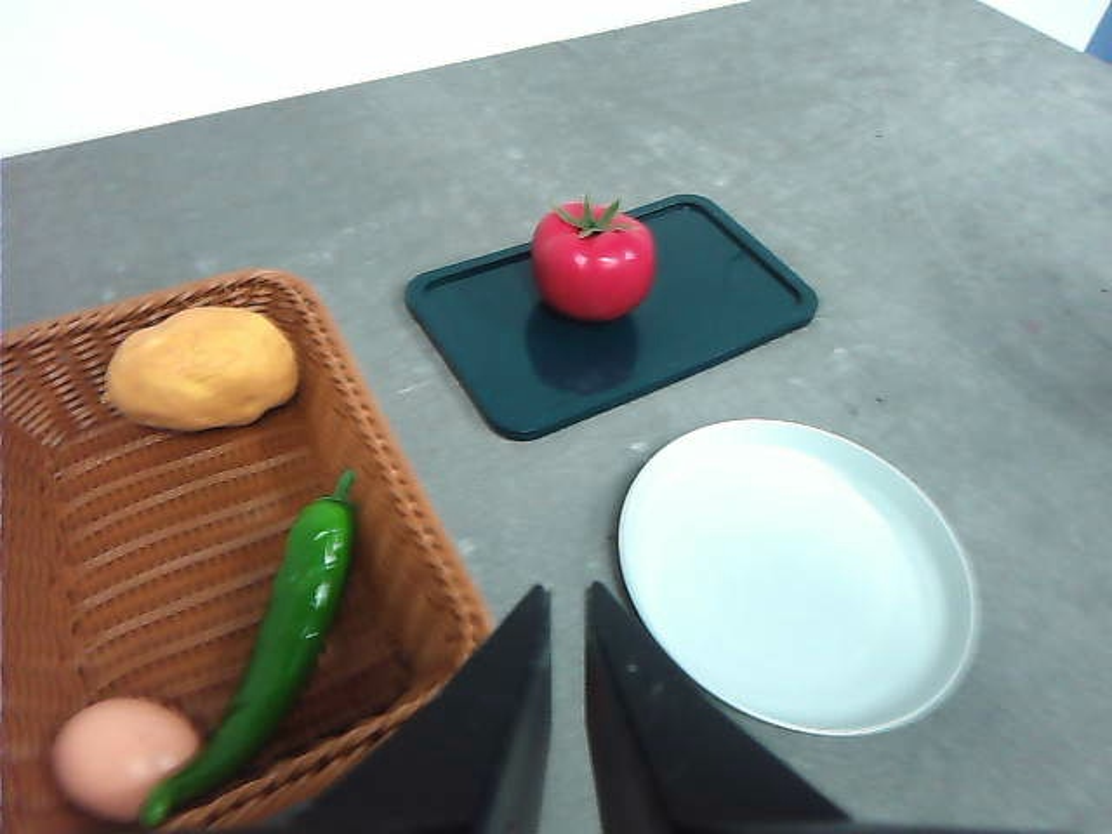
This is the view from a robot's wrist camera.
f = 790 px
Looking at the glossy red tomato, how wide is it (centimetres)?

8.1

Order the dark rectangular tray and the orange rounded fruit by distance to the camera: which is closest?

orange rounded fruit

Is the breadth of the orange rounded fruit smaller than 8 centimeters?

yes

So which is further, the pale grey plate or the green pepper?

pale grey plate

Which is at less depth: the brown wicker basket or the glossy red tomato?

brown wicker basket

